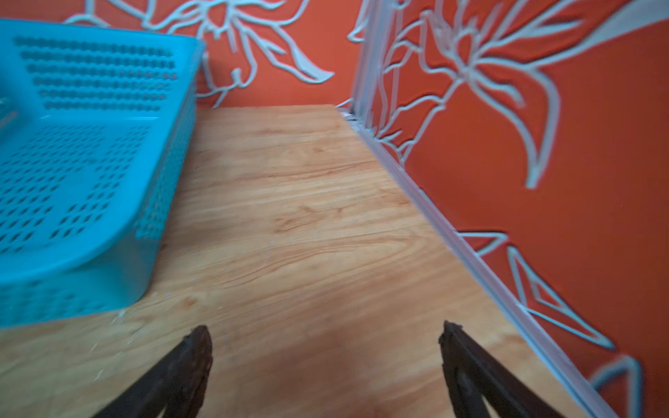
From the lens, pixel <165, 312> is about 7.1 inches away.
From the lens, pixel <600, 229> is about 8.8 inches away.
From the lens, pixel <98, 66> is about 11.7 inches away.
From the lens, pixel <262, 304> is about 7.7 inches away.
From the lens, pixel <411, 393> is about 6.9 inches away.
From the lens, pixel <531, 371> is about 7.8 inches away.
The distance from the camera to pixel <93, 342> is 6.3 inches.
